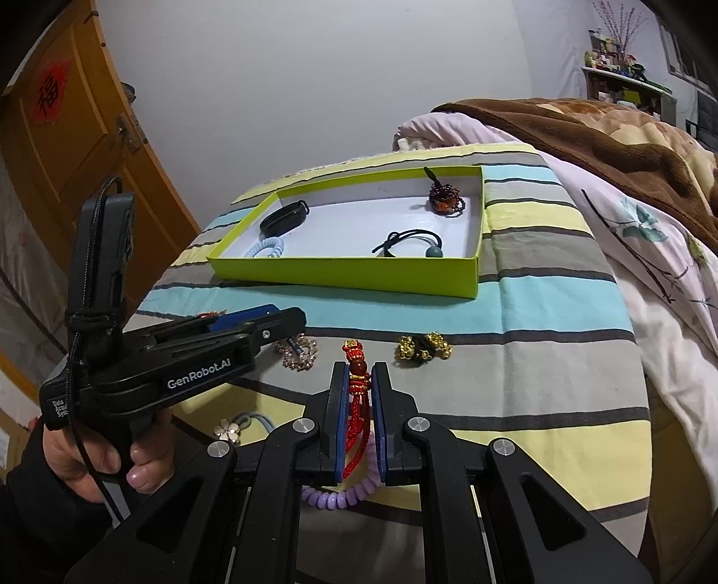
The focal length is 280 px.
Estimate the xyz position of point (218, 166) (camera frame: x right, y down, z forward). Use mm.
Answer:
(-696, -676, 1142)

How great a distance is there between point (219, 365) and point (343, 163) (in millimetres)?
445

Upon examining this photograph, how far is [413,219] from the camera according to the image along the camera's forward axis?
0.256 metres

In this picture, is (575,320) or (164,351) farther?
(575,320)

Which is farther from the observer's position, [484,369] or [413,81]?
[413,81]

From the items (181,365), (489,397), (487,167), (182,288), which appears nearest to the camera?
(181,365)

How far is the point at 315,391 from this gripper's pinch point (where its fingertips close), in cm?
4.9

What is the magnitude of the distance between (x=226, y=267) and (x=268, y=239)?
0.204 feet

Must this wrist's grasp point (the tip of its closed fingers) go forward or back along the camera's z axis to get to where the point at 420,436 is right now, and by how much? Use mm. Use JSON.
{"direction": "back", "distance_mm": 57}

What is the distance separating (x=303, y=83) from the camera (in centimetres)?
96.2

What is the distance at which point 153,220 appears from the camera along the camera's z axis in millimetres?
906

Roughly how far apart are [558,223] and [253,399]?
0.284 m

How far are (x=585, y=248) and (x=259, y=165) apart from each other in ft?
4.545

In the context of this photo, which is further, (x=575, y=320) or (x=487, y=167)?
(x=487, y=167)

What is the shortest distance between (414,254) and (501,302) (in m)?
0.084

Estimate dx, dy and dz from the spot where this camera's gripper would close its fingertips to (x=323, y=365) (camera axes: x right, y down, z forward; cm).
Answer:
(-2.3, 0.5, 4.7)

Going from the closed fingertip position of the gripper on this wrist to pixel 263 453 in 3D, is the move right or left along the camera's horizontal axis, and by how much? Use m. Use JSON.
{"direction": "left", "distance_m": 0.027}

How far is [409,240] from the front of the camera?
0.235 m

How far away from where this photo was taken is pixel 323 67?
923mm

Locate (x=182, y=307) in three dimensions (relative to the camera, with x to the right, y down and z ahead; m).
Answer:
(-0.218, 0.007, 0.295)

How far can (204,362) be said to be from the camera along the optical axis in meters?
0.104

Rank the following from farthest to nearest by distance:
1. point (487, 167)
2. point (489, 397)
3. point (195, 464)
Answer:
point (487, 167) > point (489, 397) > point (195, 464)

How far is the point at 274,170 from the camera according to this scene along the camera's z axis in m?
1.231

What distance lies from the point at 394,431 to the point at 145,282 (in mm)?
1503

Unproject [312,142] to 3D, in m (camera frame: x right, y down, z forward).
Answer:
(-0.216, -0.774, 1.175)

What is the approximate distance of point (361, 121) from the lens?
1.148 m

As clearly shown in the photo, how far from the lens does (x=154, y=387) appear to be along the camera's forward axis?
88 mm
